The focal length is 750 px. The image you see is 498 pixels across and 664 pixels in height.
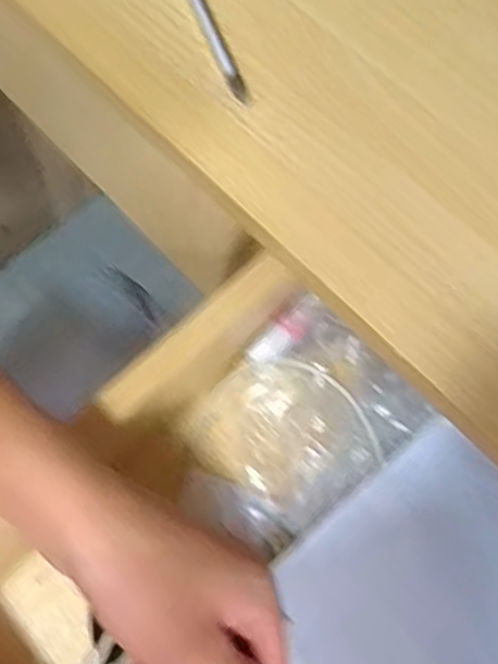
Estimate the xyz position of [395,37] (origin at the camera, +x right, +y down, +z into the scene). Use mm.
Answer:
(72, -146, 368)

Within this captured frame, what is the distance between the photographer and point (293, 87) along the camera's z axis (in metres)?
0.352

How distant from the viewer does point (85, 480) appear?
29.4cm

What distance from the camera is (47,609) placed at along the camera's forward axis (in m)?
0.400

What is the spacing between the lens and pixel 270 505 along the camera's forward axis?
1.391ft

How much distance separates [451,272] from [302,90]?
10.9 centimetres

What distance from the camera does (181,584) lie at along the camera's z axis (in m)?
0.299

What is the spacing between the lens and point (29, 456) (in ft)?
0.933

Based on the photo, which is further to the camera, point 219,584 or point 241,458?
point 241,458

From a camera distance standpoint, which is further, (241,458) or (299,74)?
(241,458)

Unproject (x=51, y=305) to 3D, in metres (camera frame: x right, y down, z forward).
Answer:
(-0.160, -0.022, 0.597)

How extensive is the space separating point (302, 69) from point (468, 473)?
224mm

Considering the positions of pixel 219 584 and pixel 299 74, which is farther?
pixel 299 74

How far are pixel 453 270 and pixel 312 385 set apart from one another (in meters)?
0.126

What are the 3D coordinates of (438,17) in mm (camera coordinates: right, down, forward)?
(95, -160, 377)

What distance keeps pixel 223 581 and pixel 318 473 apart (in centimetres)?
12.6

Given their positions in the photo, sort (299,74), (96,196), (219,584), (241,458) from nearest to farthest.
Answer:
(219,584)
(299,74)
(241,458)
(96,196)

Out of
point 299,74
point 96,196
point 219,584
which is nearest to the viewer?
point 219,584

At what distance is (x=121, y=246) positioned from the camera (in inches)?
44.76

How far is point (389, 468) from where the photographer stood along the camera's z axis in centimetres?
41.8

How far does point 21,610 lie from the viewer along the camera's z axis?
0.390 m

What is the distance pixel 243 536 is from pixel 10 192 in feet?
2.158
